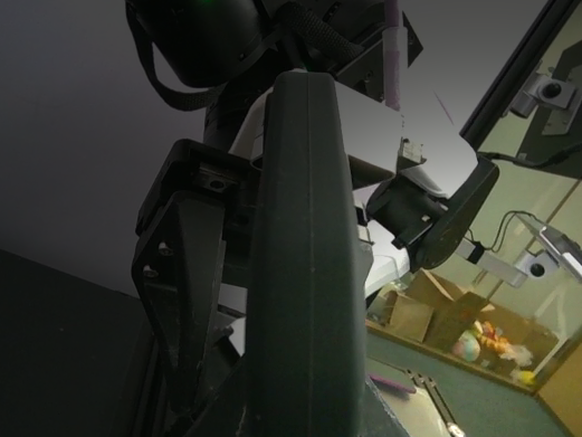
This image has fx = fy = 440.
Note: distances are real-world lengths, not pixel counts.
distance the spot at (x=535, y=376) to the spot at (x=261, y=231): 4.01 meters
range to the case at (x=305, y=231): 0.06 meters
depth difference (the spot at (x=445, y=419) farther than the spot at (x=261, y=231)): 0.74 meters
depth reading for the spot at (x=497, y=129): 0.90 meters
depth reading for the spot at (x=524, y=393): 3.38 meters
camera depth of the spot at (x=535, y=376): 3.37 meters
